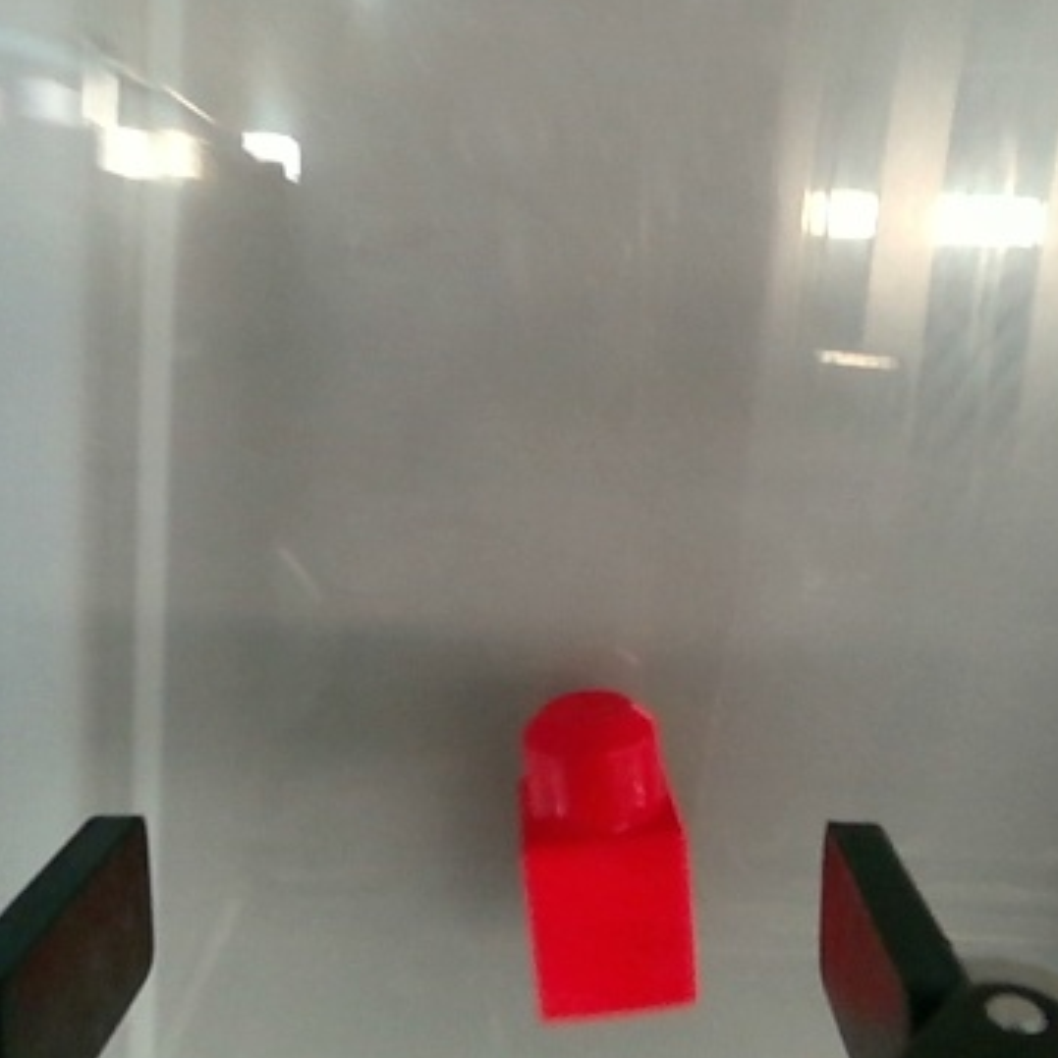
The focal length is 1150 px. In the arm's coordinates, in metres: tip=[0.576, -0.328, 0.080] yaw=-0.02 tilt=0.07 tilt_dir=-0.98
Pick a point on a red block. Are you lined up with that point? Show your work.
Red block: pixel (605, 859)
Where the gripper would land: (493, 698)
Offset right in the picture ≈ 0.020 m
Offset up in the picture ≈ -0.019 m
Picture right, in the arm's axes = (cos(yaw), sin(yaw)) = (cos(-0.02), sin(-0.02)) = (1.000, -0.020)
Picture up, in the arm's axes = (-sin(yaw), cos(yaw)) = (0.020, 1.000)
Move = offset right · picture right + offset up · picture up = 0.020 · (1.000, -0.020) + (-0.019) · (0.020, 1.000) = (0.020, -0.019) m
New position = tip + move = (0.576, -0.328) + (0.020, -0.019) = (0.596, -0.347) m
Length of the move = √(0.020² + (-0.019)²) = 0.028 m
Lined up (within 0.02 m)? 0.028 ≥ 0.02, so no
